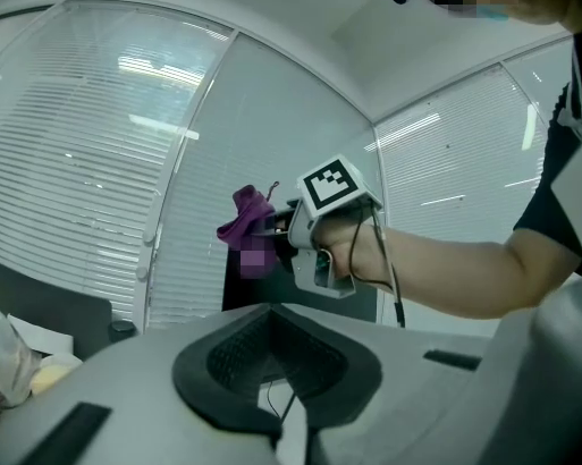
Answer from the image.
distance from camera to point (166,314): 37.6 cm
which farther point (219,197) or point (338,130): Point (338,130)
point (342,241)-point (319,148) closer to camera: Point (342,241)
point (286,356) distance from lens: 9.0 cm
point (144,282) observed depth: 34.3 cm
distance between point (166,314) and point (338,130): 126.3 cm
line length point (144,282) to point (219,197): 33.3 cm
